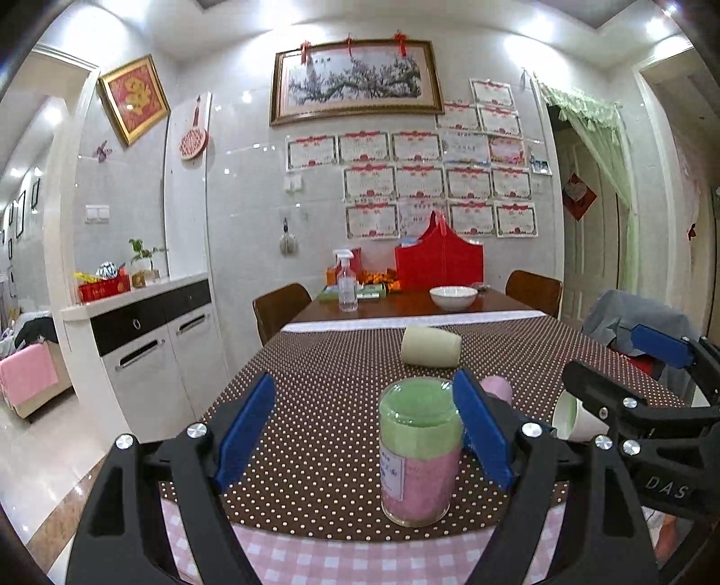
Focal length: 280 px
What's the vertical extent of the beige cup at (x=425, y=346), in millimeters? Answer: ~74 mm
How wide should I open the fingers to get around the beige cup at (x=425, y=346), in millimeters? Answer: ~72 mm
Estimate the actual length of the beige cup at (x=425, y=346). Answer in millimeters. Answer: ~109 mm
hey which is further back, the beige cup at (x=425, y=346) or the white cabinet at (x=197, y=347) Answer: The white cabinet
